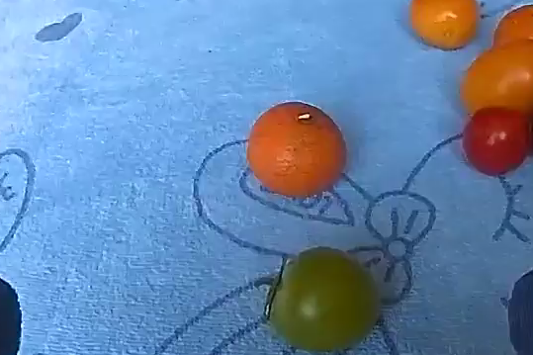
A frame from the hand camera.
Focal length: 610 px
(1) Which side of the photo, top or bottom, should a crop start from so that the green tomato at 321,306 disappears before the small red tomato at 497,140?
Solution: Bottom.
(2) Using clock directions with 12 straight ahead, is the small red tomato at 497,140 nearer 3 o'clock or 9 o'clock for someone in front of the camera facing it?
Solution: 9 o'clock.
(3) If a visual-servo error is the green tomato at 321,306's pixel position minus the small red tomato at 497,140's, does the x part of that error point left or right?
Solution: Left.
